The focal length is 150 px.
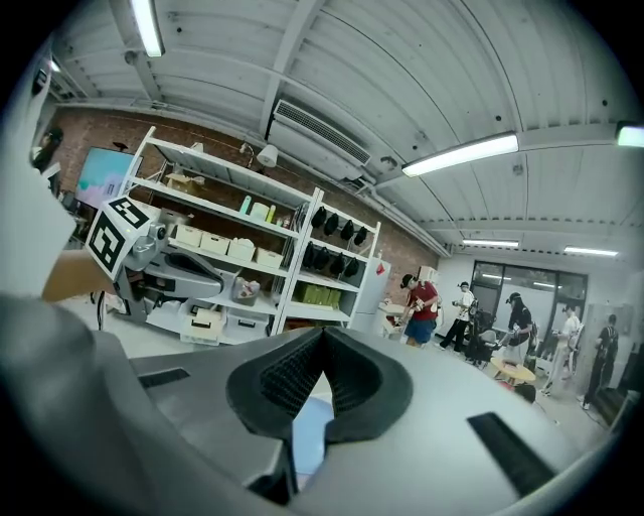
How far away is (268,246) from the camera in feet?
6.89

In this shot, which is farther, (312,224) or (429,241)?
(429,241)

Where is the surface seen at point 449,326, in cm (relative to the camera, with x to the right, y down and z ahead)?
(388.0, 227.2, 357.8)

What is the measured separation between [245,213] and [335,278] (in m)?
1.73

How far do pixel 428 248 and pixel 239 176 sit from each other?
16.358 ft

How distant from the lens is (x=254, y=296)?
1430mm

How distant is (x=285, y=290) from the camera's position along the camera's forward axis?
1.58 meters

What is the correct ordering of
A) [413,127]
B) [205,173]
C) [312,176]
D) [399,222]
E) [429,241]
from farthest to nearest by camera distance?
[429,241], [399,222], [312,176], [205,173], [413,127]

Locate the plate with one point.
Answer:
(309,433)

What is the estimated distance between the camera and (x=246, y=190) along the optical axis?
1913 millimetres

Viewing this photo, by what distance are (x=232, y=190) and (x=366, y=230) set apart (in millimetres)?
1888

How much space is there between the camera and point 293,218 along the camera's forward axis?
7.123ft

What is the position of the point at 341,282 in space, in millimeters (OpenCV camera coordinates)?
(290, 453, 2170)

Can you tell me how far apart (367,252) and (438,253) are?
380.9cm

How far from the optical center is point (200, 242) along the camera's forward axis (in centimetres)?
119.4

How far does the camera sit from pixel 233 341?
4.443 feet

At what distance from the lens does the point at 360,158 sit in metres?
1.80

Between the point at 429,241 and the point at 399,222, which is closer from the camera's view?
the point at 399,222
